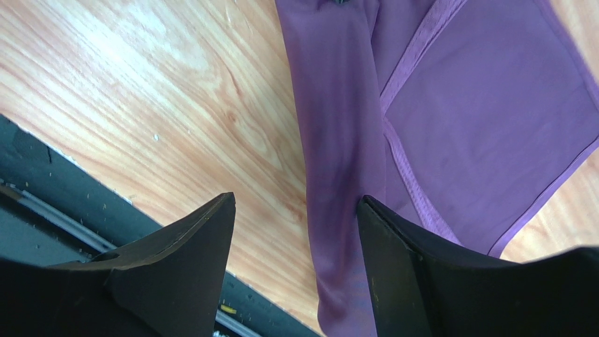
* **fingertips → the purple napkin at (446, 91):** 12.4 centimetres
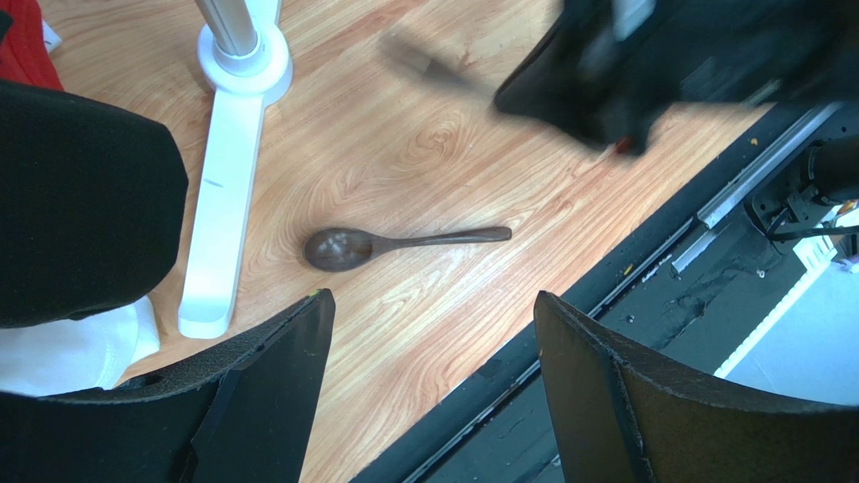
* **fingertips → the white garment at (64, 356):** 15.4 centimetres
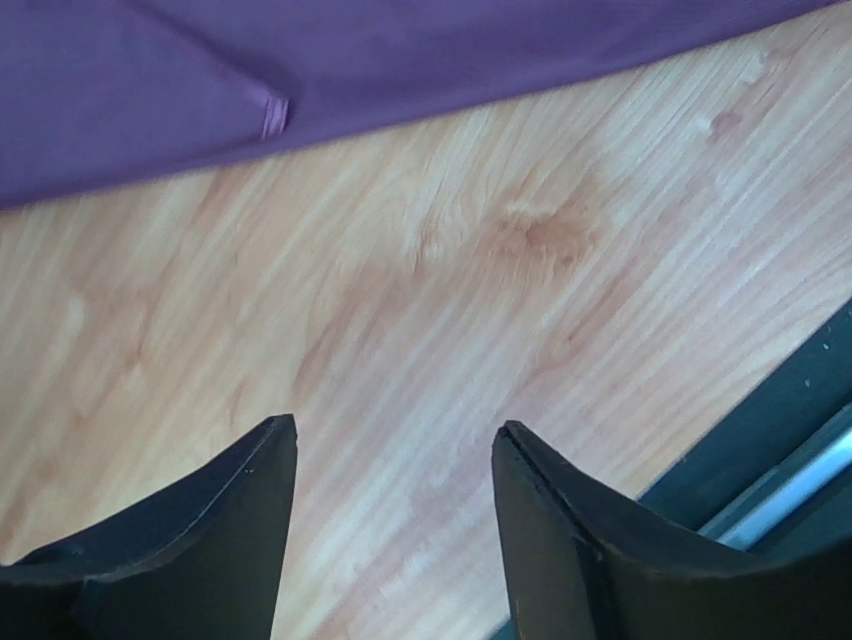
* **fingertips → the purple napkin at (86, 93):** 29.0 centimetres
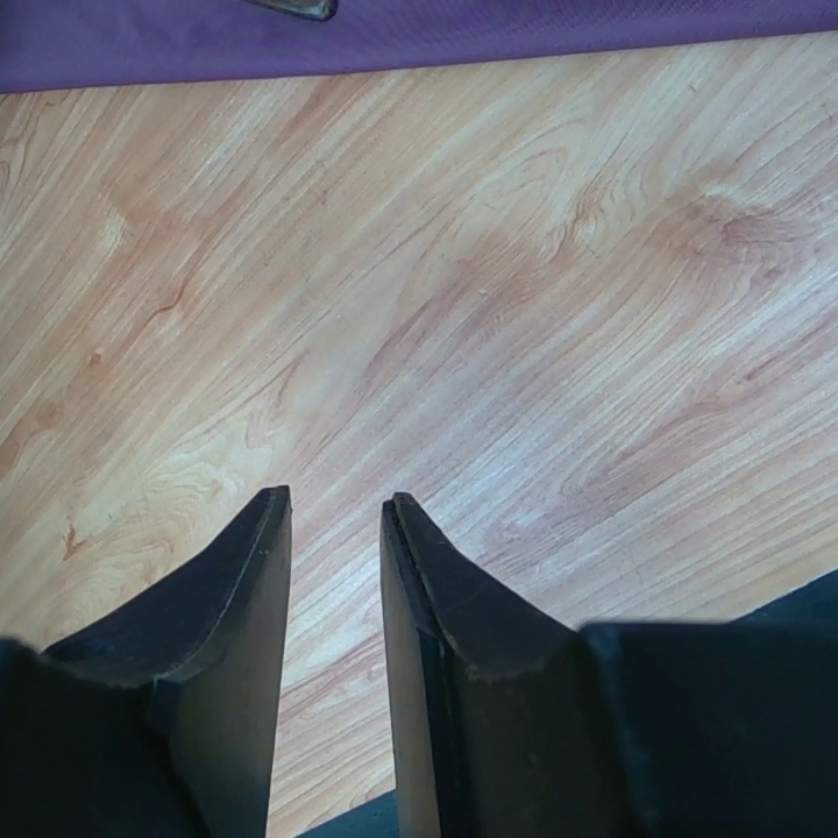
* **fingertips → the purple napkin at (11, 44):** 31.2 centimetres
